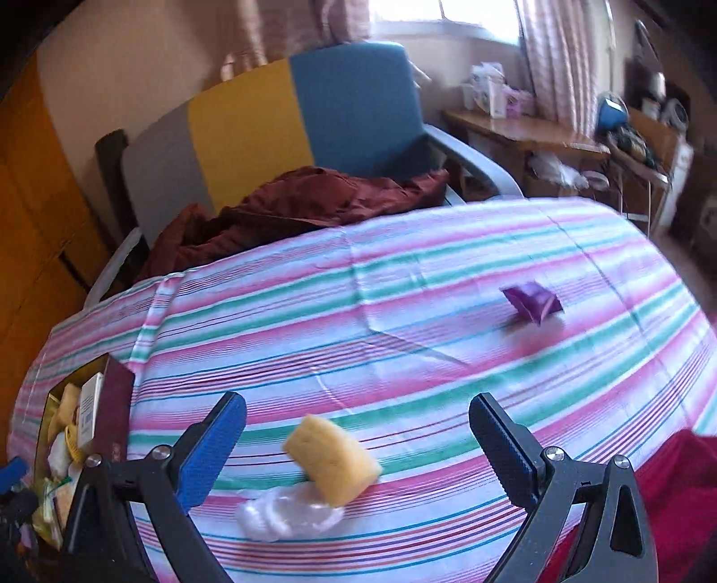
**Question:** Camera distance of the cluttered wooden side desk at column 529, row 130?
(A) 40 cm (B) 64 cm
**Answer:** B

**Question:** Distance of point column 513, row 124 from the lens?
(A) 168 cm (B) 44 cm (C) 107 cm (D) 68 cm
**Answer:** D

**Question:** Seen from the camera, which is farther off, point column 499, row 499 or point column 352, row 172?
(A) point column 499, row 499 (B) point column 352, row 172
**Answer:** B

